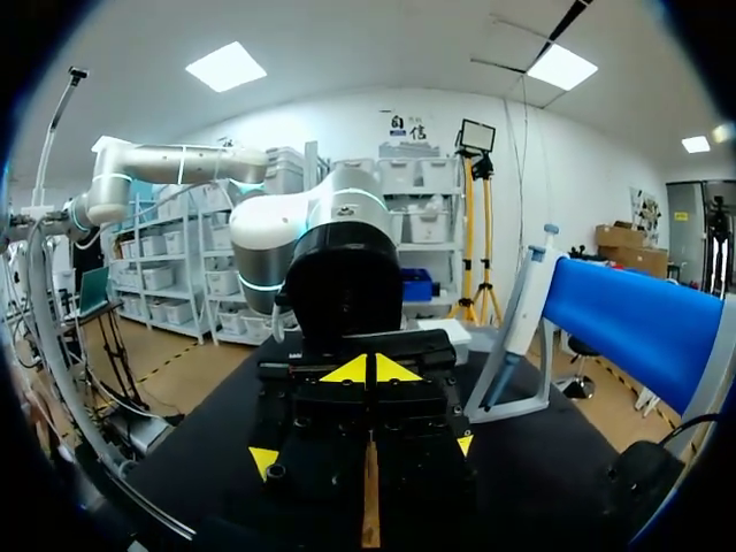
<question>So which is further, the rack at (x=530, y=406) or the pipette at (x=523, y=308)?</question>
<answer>The rack.</answer>
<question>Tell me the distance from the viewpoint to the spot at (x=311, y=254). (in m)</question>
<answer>About 0.117 meters.</answer>
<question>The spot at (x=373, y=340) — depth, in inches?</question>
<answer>About 6.0 inches.</answer>
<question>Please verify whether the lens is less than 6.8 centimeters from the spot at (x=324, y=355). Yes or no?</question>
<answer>No.</answer>
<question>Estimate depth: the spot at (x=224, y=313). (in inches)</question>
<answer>About 80.5 inches.</answer>
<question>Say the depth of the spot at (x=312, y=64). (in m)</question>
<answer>About 1.570 meters.</answer>
